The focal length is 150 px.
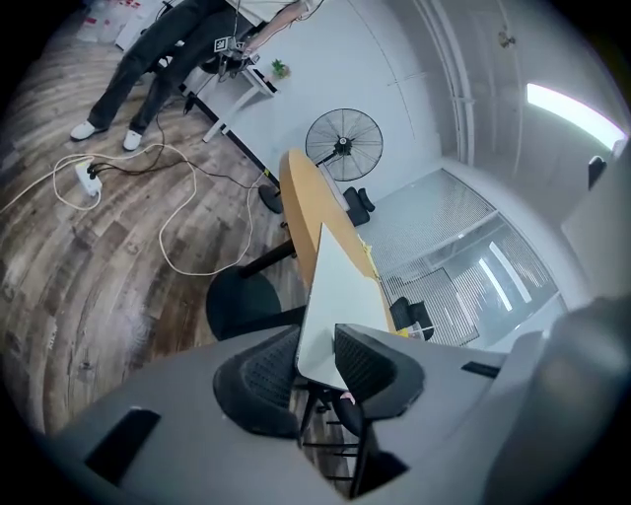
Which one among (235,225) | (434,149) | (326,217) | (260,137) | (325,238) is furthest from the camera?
(434,149)

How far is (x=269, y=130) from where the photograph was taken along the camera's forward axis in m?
1.43

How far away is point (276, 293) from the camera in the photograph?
1055 mm

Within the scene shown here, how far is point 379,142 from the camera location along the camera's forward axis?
1.21 metres

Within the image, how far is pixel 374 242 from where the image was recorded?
1751 mm

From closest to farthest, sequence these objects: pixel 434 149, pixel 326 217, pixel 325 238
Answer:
1. pixel 325 238
2. pixel 326 217
3. pixel 434 149

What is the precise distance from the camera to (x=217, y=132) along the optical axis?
1220 mm

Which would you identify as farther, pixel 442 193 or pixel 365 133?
pixel 442 193

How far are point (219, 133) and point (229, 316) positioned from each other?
6.245ft

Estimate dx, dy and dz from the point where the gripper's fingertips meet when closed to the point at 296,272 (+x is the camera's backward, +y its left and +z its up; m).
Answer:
(-1.312, 0.204, -0.155)

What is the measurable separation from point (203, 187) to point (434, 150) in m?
2.92

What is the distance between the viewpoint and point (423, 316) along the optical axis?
0.96 meters

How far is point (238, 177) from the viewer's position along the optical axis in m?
1.28

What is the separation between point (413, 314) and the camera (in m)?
0.98

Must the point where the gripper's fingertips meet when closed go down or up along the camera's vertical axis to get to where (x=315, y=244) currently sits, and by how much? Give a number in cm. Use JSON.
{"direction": "up", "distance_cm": 6.1}

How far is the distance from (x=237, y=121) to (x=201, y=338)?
2.12 meters

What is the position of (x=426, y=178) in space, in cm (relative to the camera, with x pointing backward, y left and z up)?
(-177.0, -162.8, 108.8)

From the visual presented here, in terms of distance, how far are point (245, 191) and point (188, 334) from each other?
1.26m

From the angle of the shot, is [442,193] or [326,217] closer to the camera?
[326,217]

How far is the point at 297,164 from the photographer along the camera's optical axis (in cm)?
28.0

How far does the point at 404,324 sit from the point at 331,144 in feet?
5.71

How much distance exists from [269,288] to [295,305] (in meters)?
0.30

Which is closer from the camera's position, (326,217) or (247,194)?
(326,217)

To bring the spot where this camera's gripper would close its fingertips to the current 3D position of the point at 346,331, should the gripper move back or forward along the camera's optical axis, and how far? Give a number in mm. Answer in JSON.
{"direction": "back", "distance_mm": 20}

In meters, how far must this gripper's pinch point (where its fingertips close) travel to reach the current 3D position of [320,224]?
0.15

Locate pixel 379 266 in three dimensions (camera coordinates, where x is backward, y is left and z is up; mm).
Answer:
(-1555, -689, -170)

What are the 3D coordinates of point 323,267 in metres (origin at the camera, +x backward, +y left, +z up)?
(-0.157, -0.008, -0.018)
